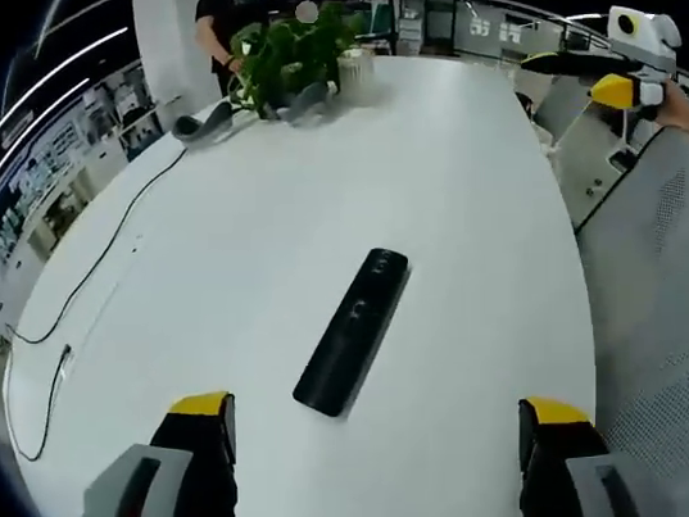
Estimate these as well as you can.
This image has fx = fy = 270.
Cropping away the upper part of the picture bit by bit, which of the plant or the long black remote control is the last to remain?
The long black remote control
Ranking the objects by how close they appear to the image's bottom edge, closest first, does the plant rank above the long black remote control?
No
If they were matching objects, which would take up more pixels in this wrist-camera shot, the long black remote control or the plant?
The long black remote control
Pulled directly away from the camera, would the plant lead the way ahead of the long black remote control?
Yes
